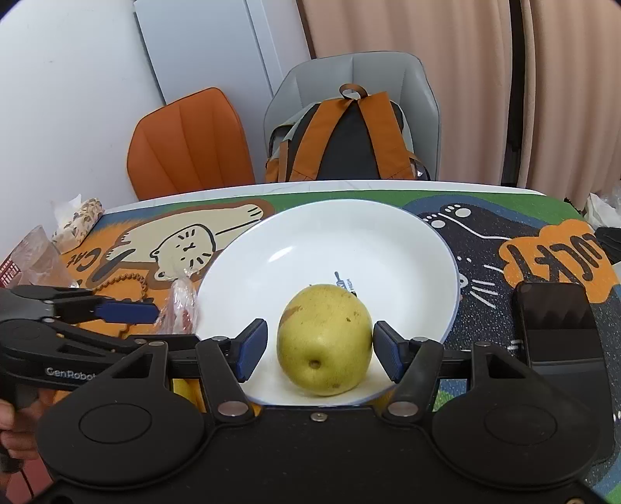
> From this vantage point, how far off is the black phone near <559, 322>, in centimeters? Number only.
16.3
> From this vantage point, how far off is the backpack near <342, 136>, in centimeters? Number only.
60.0
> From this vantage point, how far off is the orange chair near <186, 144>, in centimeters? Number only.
95.1
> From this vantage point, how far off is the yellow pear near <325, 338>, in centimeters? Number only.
14.6
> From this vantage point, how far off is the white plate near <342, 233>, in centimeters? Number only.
28.1
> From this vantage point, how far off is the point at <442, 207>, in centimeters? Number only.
31.4
